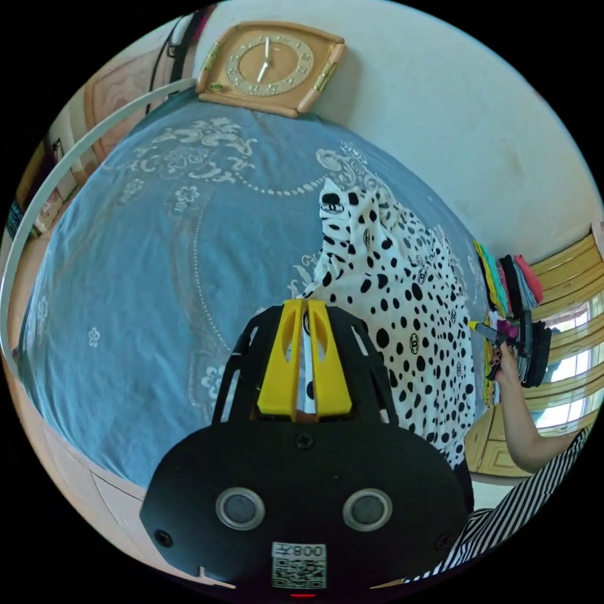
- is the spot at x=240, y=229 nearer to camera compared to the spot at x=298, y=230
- yes
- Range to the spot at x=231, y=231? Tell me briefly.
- The camera is 259 millimetres from the spot at x=231, y=231.
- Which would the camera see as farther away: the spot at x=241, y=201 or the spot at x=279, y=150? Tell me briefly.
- That would be the spot at x=279, y=150.
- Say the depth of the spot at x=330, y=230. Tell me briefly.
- That's 315 millimetres.
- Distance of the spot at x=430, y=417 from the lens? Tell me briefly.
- 325 millimetres.
